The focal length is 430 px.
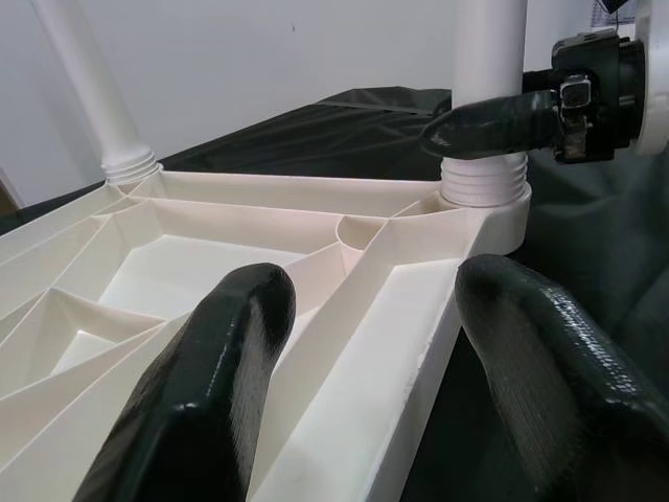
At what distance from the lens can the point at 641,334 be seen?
0.725ft

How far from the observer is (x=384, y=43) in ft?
2.70

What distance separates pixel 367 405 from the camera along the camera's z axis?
0.577ft

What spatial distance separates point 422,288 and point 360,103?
2.054 ft

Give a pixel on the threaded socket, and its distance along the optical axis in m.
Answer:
[483,183], 0.257 m

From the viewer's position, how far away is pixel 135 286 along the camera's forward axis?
0.31m

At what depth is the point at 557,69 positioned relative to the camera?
9.06 inches

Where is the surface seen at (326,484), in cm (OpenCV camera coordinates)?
(-0.4, 8.0, 14.8)

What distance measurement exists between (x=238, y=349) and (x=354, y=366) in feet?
0.45

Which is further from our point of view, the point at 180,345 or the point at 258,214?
the point at 258,214

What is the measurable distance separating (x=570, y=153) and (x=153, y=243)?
0.32 m

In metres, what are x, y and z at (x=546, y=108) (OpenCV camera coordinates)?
(0.105, -0.072, 0.218)

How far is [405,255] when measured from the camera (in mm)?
265

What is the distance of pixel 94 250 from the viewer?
326mm

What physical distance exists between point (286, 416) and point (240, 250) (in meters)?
0.18

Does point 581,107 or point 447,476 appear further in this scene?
point 581,107

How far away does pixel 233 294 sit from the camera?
0.08 m
